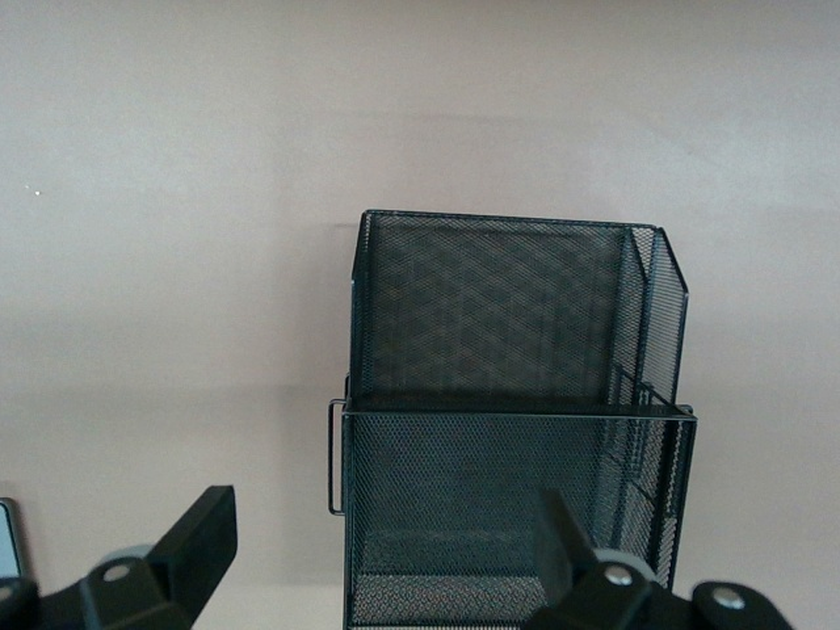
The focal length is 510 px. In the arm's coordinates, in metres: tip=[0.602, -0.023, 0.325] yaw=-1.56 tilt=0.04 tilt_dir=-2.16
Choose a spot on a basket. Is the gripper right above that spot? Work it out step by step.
Basket: at (512, 223)
Spot straight below the gripper: (397, 332)
Offset right in the picture ≈ 0.109 m
Offset up in the picture ≈ 0.101 m
Picture right, in the arm's axes = (cos(yaw), sin(yaw)) = (cos(-1.56), sin(-1.56)) = (0.011, -1.000)
Picture up, in the arm's axes = (-sin(yaw), cos(yaw)) = (1.000, 0.011)
Move = offset right · picture right + offset up · picture up = 0.109 · (0.011, -1.000) + 0.101 · (1.000, 0.011) = (0.102, -0.108) m
Goal = tip + move = (0.602, -0.023) + (0.102, -0.108) = (0.704, -0.131) m
Length of the move = √(0.102² + (-0.108)²) = 0.149 m
Lined up (within 0.02 m)? 0.149 ≥ 0.02, so no
